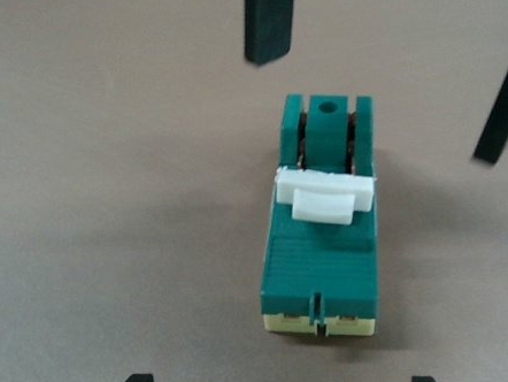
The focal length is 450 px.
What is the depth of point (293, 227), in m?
0.179
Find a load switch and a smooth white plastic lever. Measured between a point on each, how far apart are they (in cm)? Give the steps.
Load switch: pixel (320, 229), depth ≈ 17.9 cm
Smooth white plastic lever: pixel (325, 193), depth ≈ 17.2 cm
Difference across the image ≈ 1.4 cm
Depth difference = 17.9 - 17.2 = 0.7 cm
Distance = √(difference across the image² + depth difference²) = √(1.4² + 0.7²) = 1.6 cm
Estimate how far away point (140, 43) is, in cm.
34.5
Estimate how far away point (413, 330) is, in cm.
18.2
